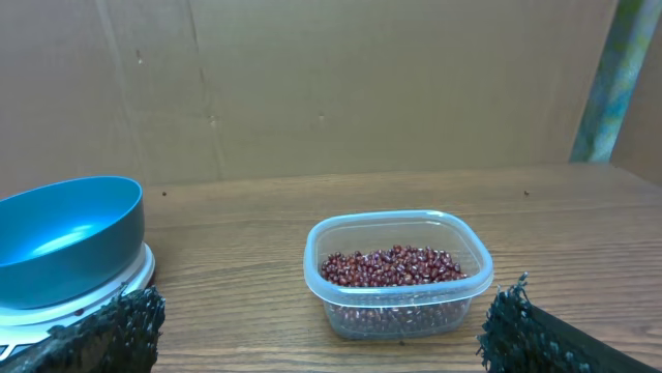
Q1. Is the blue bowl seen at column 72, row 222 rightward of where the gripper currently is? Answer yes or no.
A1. No

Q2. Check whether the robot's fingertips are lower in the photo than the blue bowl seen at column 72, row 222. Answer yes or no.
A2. Yes

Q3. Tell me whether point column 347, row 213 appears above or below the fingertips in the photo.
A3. Above

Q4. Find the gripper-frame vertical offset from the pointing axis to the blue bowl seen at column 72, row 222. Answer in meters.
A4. 0.136 down

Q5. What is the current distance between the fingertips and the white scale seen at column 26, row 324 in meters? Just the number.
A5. 0.352

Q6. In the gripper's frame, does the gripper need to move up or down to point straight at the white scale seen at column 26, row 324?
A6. down

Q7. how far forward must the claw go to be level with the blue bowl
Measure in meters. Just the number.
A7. 0.271

